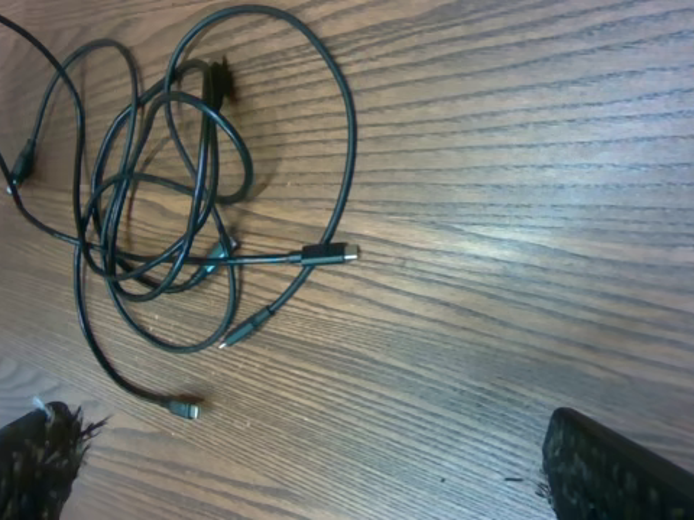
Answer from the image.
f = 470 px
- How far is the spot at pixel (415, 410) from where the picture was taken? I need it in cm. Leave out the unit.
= 23.4
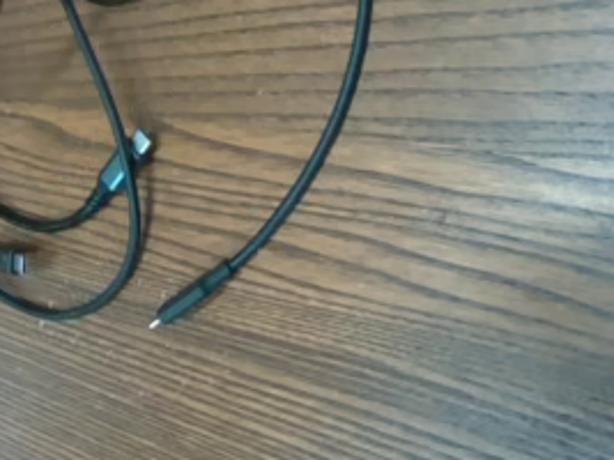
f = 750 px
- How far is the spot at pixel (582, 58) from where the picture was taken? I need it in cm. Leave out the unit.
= 20.7
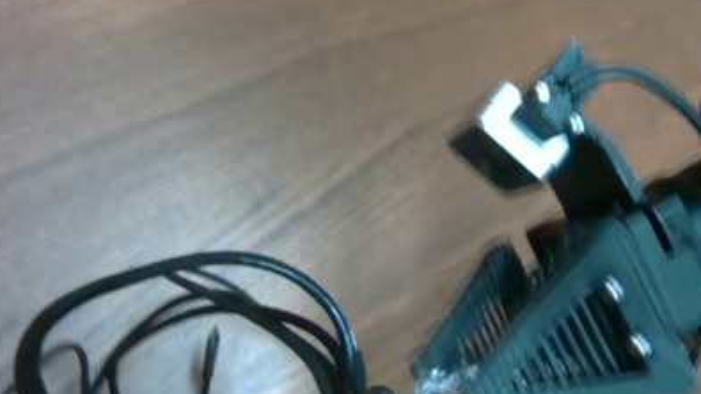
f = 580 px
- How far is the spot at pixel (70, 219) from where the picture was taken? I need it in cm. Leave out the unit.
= 41.2
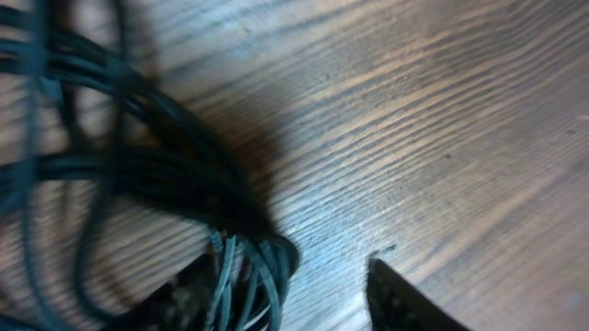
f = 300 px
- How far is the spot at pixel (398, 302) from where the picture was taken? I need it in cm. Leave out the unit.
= 6.9
